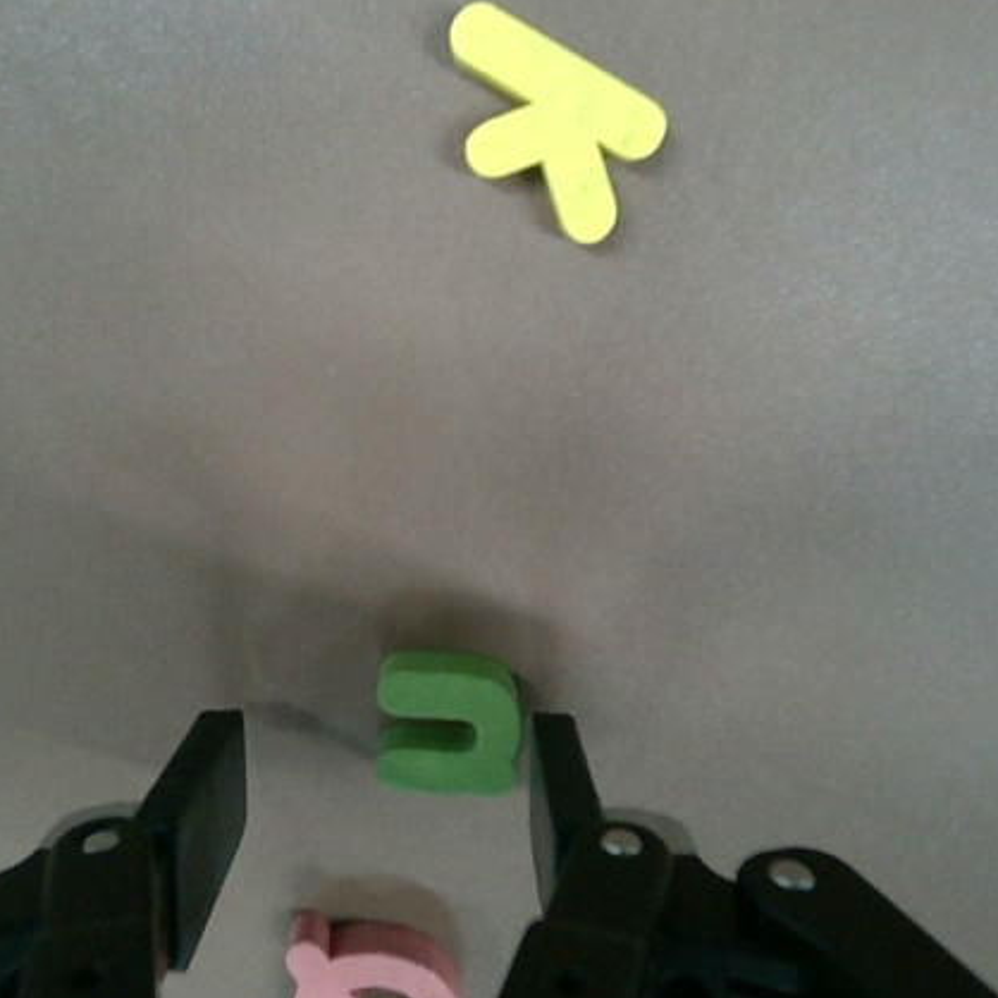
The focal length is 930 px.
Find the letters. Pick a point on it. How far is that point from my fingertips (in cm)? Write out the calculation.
Where the fingertips would meet: pixel (384, 794), depth ≈ 16.4 cm
Letters: pixel (452, 719), depth ≈ 16.2 cm
Ahead = object depth − fingertip depth = 16.2 − 16.4 = -0.2 cm
Right of the fingertips ≈ 1.2 cm
Down from the fingertips ≈ -1.4 cm
Straight-line distance = √(ahead² + right² + down²) = √((-0.2)² + 1.2² + (-1.4)²) = 1.9 cm
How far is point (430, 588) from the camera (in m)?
0.16
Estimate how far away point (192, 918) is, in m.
0.13
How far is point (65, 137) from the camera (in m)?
0.14
